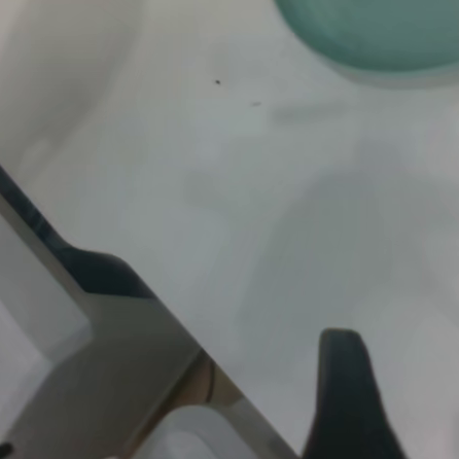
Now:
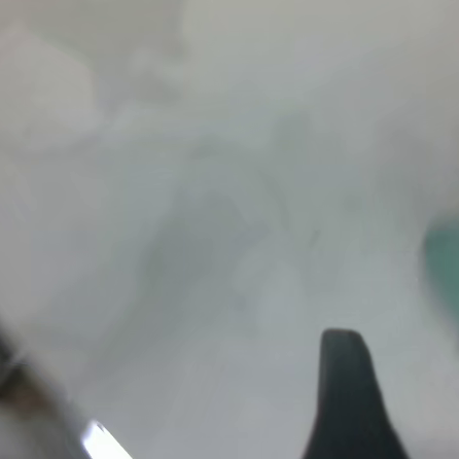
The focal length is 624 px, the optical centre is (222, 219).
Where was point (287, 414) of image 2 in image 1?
out of view
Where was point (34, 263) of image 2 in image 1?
[254, 280]
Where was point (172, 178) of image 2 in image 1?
[449, 127]
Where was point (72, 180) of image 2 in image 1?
[287, 151]
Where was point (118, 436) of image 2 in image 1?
out of view
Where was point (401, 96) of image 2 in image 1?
out of view
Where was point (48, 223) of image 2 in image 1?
[264, 220]
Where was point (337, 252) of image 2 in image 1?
out of view
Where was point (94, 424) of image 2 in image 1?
out of view
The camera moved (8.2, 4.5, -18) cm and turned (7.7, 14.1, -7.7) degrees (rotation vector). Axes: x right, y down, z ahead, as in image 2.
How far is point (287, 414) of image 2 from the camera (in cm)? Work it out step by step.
In image 1: out of view, so can't triangulate
Depth by eye ~ 45.7 cm
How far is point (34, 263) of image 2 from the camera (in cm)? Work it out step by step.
In image 1: (254, 280)
Lens distortion: small
Corrected for the turn = (254, 280) rotated by (-7.7, -14.1, 7.7) degrees = (83, 362)
Disparity in y = 362 - 263 = 99 px
Pixels from centre = 362 - 219 = 143 px
Depth = (focal length * move down - pixels from centre * move ahead) / disparity = (624 * 4.5 - 143 * (-18)) / 99 = (2808 - (-2574)) / 99 = 5382 / 99 = 54.4 cm
